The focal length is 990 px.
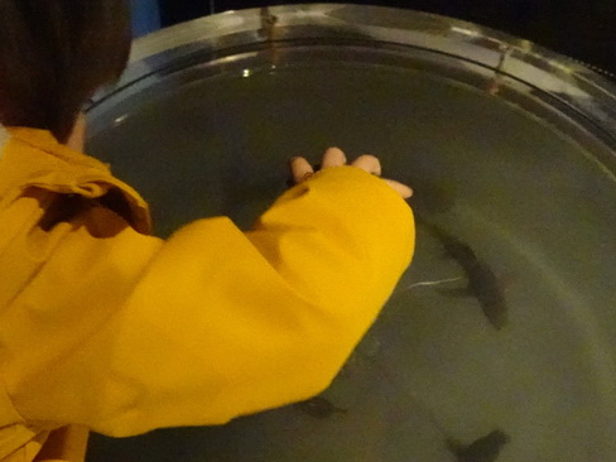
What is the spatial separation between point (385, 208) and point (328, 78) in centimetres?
29

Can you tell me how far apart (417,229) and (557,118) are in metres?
0.16

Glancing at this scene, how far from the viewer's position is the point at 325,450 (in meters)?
0.70

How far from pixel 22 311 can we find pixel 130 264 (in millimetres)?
59

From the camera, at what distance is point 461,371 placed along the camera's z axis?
74 centimetres

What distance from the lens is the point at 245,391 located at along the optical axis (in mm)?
532

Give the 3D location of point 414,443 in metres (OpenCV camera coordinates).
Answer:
(0.07, 0.15, 0.70)

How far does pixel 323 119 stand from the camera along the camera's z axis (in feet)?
2.88

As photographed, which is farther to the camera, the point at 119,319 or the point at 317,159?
the point at 317,159

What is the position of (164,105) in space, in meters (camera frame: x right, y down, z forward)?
(-0.13, -0.11, 0.87)

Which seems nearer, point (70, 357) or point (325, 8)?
point (70, 357)

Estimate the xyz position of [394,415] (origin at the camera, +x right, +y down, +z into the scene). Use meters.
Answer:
(0.06, 0.13, 0.72)

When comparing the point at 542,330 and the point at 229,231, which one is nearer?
the point at 229,231

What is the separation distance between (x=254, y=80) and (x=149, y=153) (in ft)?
0.41

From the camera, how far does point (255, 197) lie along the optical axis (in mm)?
821

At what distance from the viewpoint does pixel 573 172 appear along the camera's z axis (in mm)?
844

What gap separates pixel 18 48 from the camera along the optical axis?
0.50 m

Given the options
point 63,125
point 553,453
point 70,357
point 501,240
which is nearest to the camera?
point 70,357

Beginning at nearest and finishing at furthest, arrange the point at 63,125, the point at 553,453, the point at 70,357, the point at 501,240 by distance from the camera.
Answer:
the point at 70,357, the point at 63,125, the point at 553,453, the point at 501,240

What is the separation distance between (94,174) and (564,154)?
18.7 inches

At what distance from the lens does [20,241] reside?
476 mm

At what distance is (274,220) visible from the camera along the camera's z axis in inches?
24.0

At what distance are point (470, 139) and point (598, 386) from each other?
0.25 meters
